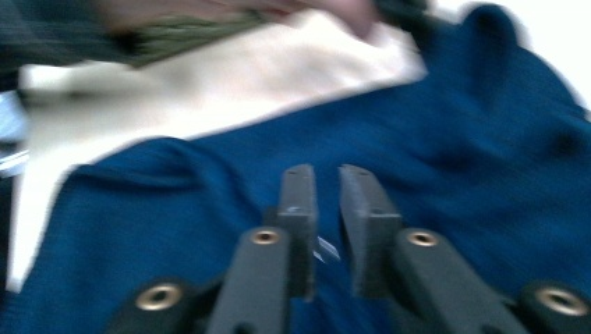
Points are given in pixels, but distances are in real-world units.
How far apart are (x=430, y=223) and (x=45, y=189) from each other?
249 millimetres

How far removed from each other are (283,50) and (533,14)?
0.730ft

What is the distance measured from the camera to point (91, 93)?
26.2 cm

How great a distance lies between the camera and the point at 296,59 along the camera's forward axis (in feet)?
0.854

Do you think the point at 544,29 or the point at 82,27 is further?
the point at 544,29

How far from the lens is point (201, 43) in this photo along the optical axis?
291 mm

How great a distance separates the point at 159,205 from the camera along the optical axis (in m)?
0.180

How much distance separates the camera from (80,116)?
0.247 meters

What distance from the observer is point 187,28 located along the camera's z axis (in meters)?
0.282

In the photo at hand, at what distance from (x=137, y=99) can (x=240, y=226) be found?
0.521ft

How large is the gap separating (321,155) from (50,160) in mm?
199

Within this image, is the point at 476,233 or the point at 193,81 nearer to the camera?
the point at 476,233

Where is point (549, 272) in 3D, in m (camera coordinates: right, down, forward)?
(0.109, 0.045, 0.129)

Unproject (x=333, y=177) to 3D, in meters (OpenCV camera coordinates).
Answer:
(0.024, 0.007, 0.187)

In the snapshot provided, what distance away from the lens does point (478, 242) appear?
0.483 feet

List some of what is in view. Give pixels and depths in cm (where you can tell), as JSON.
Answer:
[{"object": "blue knit", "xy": [434, 167]}, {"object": "pale tabletop", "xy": [230, 84], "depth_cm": 25.0}]

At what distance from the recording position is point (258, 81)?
0.817ft

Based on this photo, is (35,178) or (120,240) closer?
(120,240)
